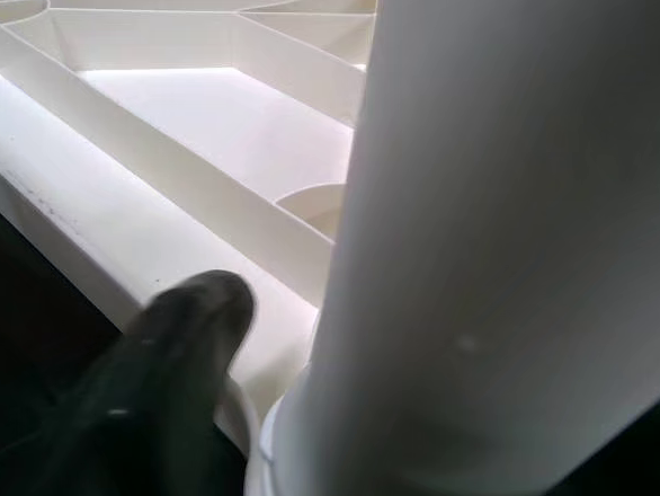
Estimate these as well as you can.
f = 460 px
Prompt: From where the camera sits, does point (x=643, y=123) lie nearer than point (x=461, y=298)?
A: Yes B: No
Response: A: Yes

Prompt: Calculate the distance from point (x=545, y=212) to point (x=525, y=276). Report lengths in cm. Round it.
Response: 1 cm

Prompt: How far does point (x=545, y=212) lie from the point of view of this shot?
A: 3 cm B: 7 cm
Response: B: 7 cm

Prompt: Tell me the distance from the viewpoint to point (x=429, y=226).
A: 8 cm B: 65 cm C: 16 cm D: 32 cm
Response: A: 8 cm

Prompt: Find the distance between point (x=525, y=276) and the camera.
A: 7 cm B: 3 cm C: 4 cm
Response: A: 7 cm

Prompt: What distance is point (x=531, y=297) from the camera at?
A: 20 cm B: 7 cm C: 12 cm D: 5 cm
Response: B: 7 cm

